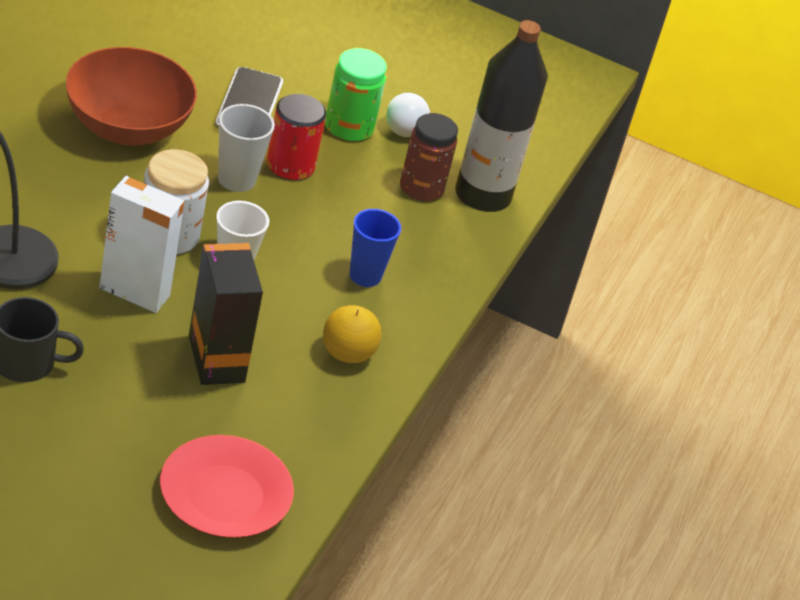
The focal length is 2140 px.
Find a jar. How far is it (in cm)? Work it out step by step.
Position in the image: (429, 157)
Endpoints: (419, 199), (440, 114)
Size in the image = sqrt((440 - 419)**2 + (199 - 114)**2) = 88 px
Real size ~ 13.0 cm
Depth = focal length * real size / size in the image = 2140 * 13.0 / 88 = 316.1 cm
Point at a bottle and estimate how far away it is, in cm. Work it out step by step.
Position in the image: (503, 123)
Endpoints: (476, 107), (533, 123)
Size in the image = sqrt((533 - 476)**2 + (123 - 107)**2) = 59 px
Real size ~ 8.5 cm
Depth = focal length * real size / size in the image = 2140 * 8.5 / 59 = 308.3 cm
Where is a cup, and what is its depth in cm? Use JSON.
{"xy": [242, 224], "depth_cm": 300.6}
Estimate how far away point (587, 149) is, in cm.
334.4
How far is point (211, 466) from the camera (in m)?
2.719
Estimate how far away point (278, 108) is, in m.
3.098
